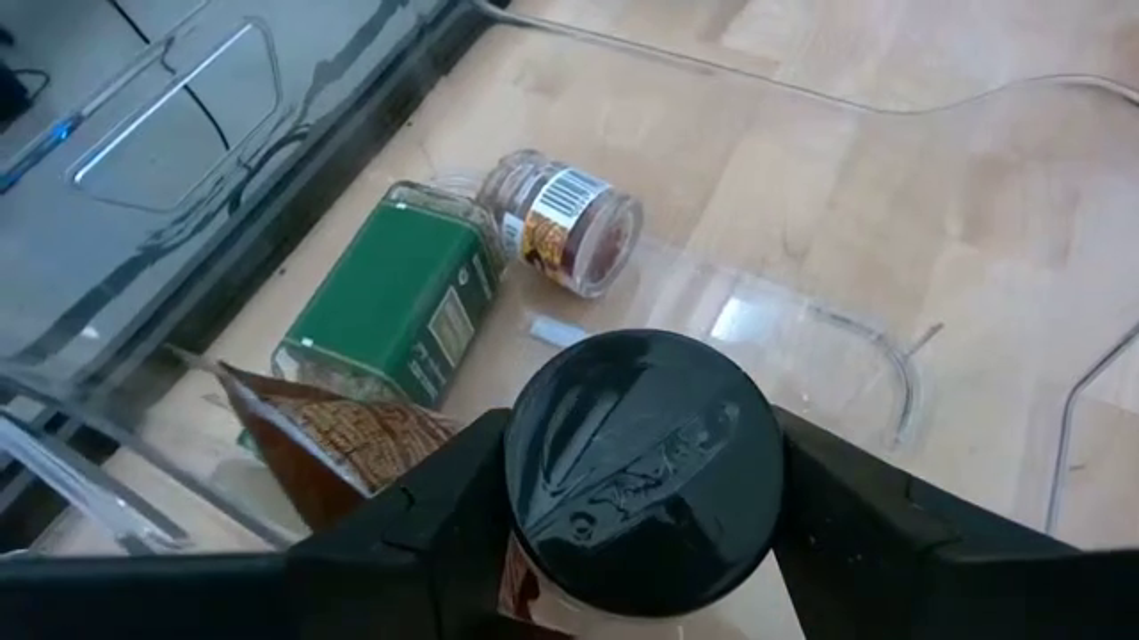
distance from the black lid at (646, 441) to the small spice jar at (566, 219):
12 cm.
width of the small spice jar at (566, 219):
4 cm.
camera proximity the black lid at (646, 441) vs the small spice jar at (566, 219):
The black lid.
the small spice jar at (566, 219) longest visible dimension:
6 cm.
